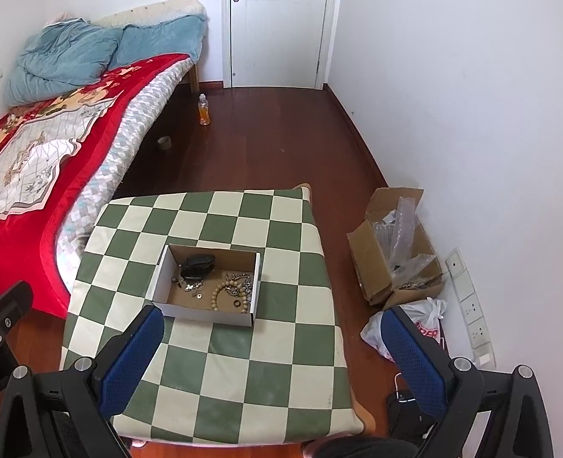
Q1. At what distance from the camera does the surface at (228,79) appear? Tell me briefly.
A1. The surface at (228,79) lies at roughly 202.5 cm from the camera.

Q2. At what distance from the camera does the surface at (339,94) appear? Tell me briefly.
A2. The surface at (339,94) lies at roughly 185.1 cm from the camera.

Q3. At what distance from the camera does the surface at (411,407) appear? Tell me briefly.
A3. The surface at (411,407) lies at roughly 65.6 cm from the camera.

